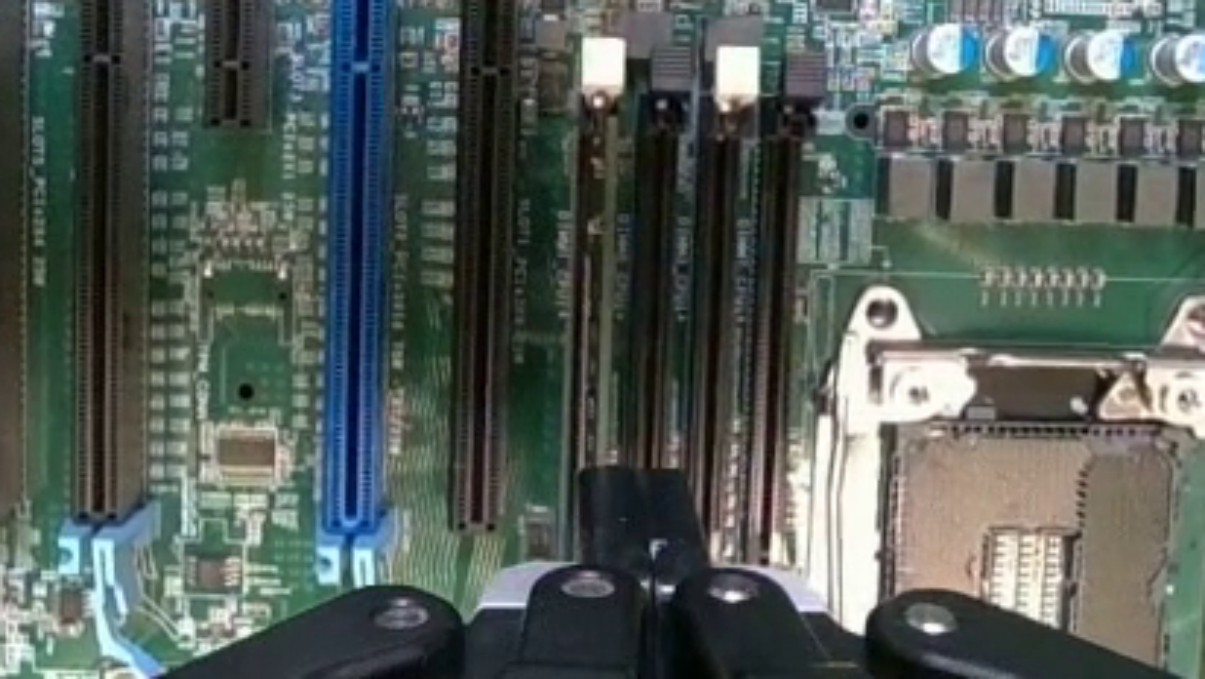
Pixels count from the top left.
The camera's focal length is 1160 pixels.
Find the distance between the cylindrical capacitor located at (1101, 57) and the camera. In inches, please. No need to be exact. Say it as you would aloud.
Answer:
Seven inches.
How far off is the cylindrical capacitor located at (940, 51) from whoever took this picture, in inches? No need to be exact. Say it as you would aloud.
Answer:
Seven inches.
